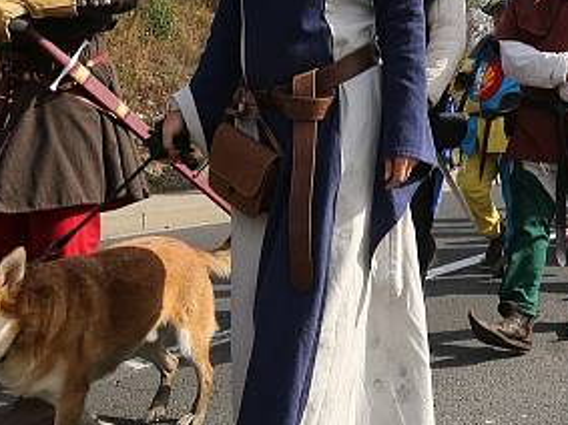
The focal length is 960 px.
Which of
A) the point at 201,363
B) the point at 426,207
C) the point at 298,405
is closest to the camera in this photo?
the point at 298,405

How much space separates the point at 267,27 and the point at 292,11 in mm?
93

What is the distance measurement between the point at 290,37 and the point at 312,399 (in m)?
0.98

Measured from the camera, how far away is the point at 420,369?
2.82 metres

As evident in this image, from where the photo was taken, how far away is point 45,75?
3.42 metres

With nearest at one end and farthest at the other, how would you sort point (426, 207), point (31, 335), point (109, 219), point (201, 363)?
point (31, 335)
point (201, 363)
point (426, 207)
point (109, 219)

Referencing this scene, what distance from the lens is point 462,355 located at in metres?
4.68

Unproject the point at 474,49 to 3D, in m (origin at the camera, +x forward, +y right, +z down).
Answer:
(6.55, 1.32, -1.14)

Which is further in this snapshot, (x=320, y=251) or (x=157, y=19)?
(x=157, y=19)

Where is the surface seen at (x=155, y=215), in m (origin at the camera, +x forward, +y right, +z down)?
(11.30, -1.39, 0.02)

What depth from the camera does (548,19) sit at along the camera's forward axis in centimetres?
485

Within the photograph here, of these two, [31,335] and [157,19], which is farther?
[157,19]

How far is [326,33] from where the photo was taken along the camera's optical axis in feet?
8.63

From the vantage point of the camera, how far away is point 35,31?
3.30m

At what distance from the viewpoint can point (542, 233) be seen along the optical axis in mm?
4682

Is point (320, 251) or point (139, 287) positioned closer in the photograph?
point (320, 251)

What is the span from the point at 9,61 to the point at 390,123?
1.46 meters

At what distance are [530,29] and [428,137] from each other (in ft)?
8.28

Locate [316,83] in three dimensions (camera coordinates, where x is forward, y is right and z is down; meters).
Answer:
(2.62, 0.09, -0.35)

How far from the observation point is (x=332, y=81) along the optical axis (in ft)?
8.60

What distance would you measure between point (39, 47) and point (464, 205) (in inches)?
72.4

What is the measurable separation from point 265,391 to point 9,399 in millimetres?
2042

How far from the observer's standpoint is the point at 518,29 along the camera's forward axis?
16.3 feet
